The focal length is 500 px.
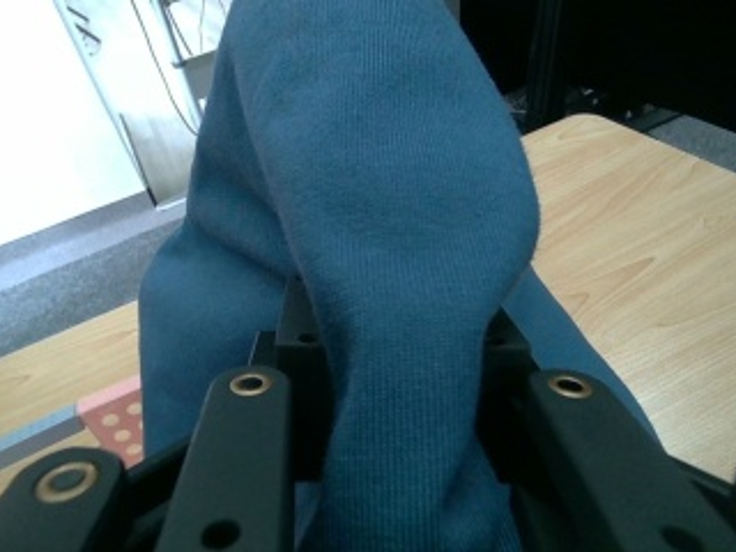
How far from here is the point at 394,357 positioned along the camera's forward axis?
71 millimetres

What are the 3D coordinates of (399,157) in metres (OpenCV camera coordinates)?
(0.005, -0.019, 0.082)

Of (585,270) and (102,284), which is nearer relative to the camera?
(585,270)

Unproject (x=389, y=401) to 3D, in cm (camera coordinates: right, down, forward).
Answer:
(0.3, 1.8, 7.0)

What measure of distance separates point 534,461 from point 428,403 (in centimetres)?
1.7

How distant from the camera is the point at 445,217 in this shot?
0.262 ft

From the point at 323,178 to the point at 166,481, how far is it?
0.169 ft

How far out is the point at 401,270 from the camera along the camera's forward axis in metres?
0.076

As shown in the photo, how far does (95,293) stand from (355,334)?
5.351ft

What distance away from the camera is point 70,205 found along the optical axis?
62.41 inches

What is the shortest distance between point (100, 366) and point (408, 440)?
0.410 meters

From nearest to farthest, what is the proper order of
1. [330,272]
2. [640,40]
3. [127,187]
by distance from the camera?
[330,272] → [640,40] → [127,187]

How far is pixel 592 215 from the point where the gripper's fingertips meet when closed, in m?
0.414

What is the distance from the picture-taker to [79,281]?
1.521m

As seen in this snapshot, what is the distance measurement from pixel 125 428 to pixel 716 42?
1433mm

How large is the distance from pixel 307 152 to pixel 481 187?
0.029 meters

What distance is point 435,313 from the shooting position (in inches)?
2.89

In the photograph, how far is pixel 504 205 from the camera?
8.2 cm

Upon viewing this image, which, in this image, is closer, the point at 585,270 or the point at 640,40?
the point at 585,270

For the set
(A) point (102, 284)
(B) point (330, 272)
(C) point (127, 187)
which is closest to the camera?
(B) point (330, 272)

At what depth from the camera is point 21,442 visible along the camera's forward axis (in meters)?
0.261

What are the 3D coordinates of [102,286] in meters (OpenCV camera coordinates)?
(-0.824, 0.032, 1.496)

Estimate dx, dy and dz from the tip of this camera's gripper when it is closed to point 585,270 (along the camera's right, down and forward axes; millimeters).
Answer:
(175, -12, 306)

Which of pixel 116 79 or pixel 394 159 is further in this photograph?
pixel 116 79

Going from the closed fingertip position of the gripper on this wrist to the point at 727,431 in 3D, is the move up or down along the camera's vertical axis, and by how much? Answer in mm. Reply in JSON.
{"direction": "down", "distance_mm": 86}

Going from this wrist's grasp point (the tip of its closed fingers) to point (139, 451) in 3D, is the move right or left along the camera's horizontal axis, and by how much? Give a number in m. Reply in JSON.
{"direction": "left", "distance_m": 0.145}

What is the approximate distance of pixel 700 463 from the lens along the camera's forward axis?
0.981 feet
